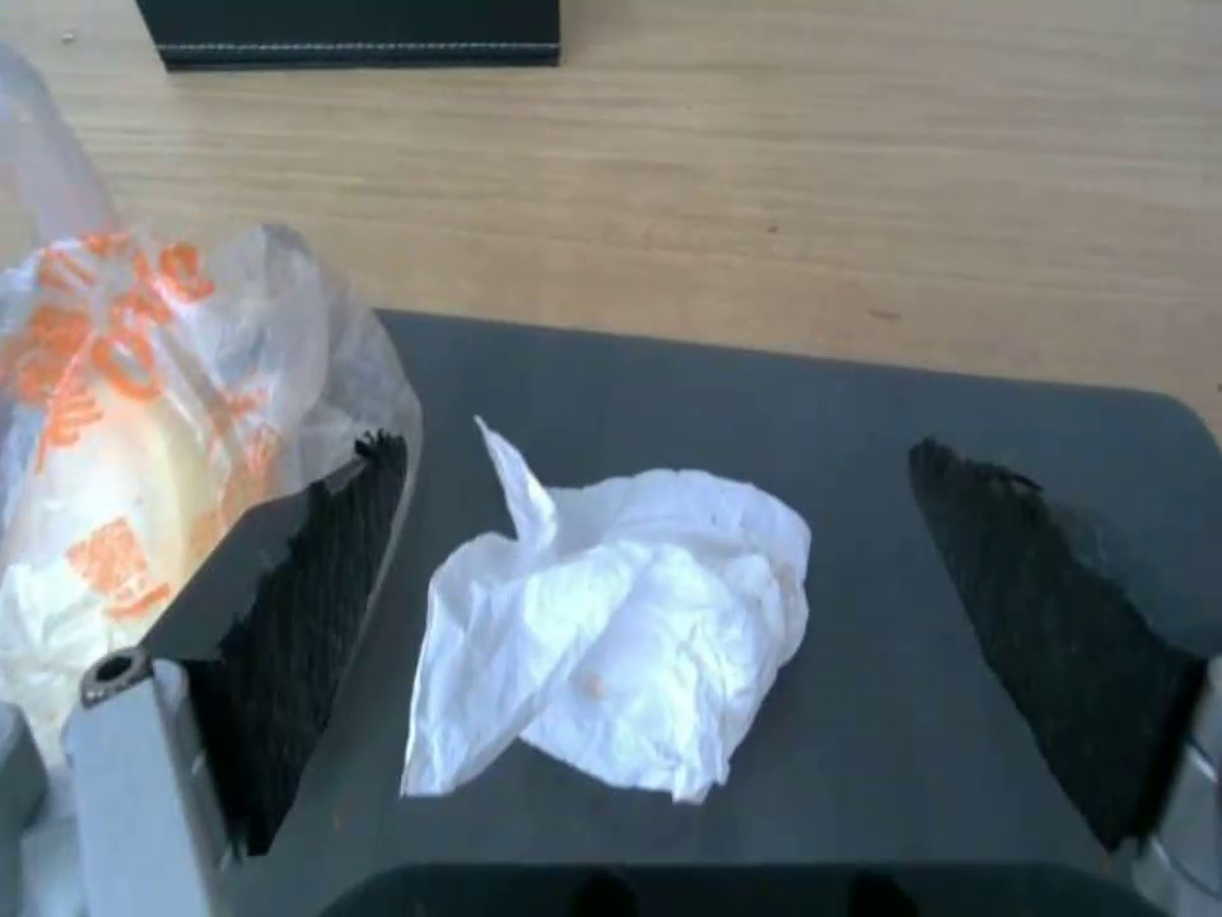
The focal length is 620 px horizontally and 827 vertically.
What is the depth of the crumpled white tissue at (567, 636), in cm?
14.2
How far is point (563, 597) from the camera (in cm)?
13.1
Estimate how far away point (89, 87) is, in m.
0.307
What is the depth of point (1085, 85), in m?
0.334
